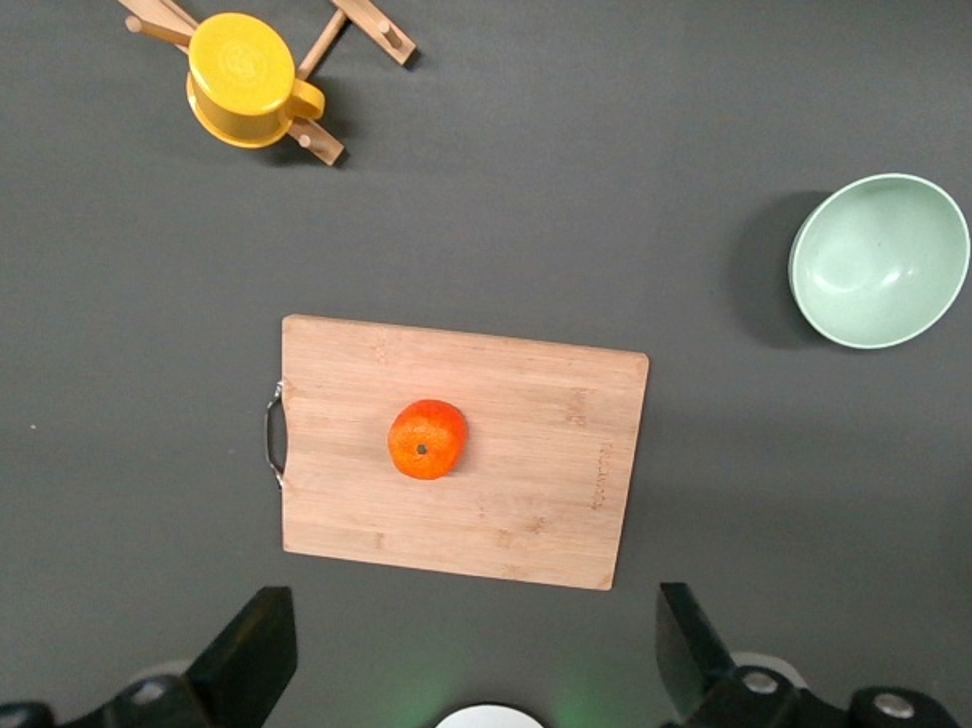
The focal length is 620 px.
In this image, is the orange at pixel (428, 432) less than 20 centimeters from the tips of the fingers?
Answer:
No
